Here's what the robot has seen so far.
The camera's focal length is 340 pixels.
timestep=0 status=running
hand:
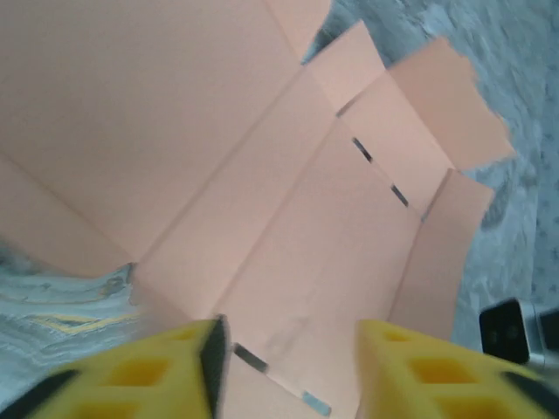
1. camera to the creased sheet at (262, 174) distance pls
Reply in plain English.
Judging by eye, the creased sheet at (262, 174) is 182 millimeters from the camera.
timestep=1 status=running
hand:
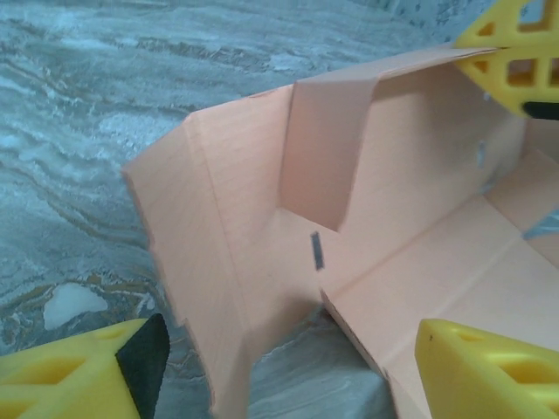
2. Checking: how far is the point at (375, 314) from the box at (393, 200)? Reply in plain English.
Measured in 3D, the distance from the point at (375, 314) to the box at (393, 200) is 58 millimeters.
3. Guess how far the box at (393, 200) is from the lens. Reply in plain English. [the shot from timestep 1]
The scene depth at the box at (393, 200) is 178 millimeters.
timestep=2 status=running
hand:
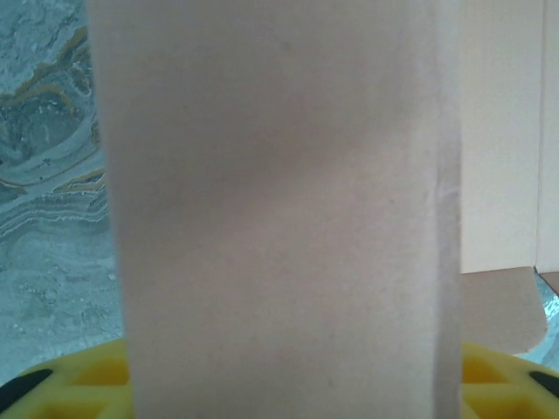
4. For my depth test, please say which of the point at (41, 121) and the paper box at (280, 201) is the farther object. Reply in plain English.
Given the point at (41, 121) and the paper box at (280, 201), the farther one from the lens is the point at (41, 121).
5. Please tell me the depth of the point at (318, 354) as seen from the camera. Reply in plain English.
From the viewpoint of this photo, the point at (318, 354) is 54 millimeters away.
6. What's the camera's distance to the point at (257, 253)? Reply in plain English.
The range from the camera to the point at (257, 253) is 52 millimeters.
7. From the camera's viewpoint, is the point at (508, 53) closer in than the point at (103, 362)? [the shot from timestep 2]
No.
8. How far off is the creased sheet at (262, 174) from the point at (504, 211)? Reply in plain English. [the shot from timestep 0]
A straight line from the point at (504, 211) to the creased sheet at (262, 174) would be 384 millimeters long.
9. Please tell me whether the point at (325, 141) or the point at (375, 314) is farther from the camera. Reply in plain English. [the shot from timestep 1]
Of the point at (325, 141) and the point at (375, 314), the one sitting further away is the point at (375, 314).
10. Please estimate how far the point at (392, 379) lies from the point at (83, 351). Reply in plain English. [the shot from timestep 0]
The vector from the point at (392, 379) to the point at (83, 351) has a length of 122 millimeters.
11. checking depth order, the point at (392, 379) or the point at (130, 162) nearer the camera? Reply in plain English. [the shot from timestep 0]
Of the point at (392, 379) and the point at (130, 162), the lower depth value goes to the point at (392, 379).
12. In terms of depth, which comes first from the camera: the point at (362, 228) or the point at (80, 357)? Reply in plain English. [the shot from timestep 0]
Of the two, the point at (362, 228) and the point at (80, 357), the one nearest the camera is the point at (80, 357).
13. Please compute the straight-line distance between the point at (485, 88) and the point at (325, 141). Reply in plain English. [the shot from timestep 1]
Taking depth into account, the point at (485, 88) and the point at (325, 141) are 76 millimeters apart.
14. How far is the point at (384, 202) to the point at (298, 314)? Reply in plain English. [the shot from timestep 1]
In the real scene, the point at (384, 202) and the point at (298, 314) are separated by 69 millimeters, point to point.
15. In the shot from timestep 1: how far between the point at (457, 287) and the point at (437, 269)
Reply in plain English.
Between the point at (457, 287) and the point at (437, 269), the distance is 14 millimeters.
